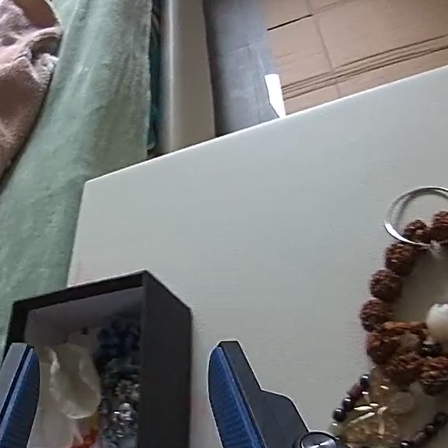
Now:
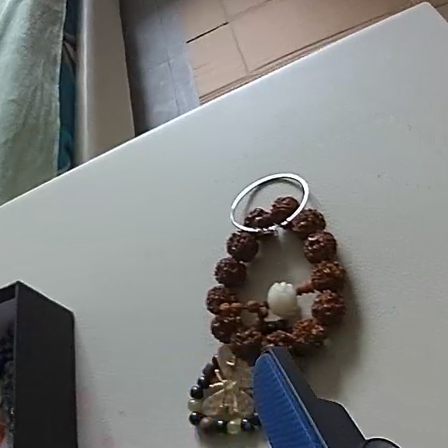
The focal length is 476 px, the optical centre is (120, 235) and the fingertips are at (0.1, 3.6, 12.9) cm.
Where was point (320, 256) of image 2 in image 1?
out of view
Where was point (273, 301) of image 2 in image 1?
[433, 324]
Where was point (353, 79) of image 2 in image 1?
out of view
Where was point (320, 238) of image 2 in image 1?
out of view
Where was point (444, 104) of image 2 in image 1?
out of view
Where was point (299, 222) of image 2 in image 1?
out of view
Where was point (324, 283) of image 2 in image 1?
out of view
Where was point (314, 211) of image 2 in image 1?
out of view
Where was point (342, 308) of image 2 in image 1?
out of view
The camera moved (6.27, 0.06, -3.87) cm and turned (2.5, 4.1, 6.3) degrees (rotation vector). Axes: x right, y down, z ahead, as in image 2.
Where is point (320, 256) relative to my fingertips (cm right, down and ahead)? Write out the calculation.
In image 1: out of view, so can't triangulate
Estimated depth ≈ 23.4 cm
Right of the camera ≈ 10.5 cm
Down from the camera ≈ 1.1 cm
From the fingertips = (right, down, depth) - fingertips = (10.5, 1.1, 23.4) - (0.1, 3.6, 12.9) = (10.4, -2.5, 10.5) cm
Would the fingertips close on that exact spot? no
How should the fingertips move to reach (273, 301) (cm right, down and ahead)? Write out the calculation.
In image 1: (433, 324)
Lens distortion: too large to triangulate
Estimated depth ≈ 24.0 cm
Right of the camera ≈ 8.1 cm
Down from the camera ≈ 3.5 cm
From the fingertips = (right, down, depth) - fingertips = (8.1, 3.5, 24.0) - (0.1, 3.6, 12.9) = (8.0, -0.1, 11.1) cm
Would the fingertips close on that exact spot? no
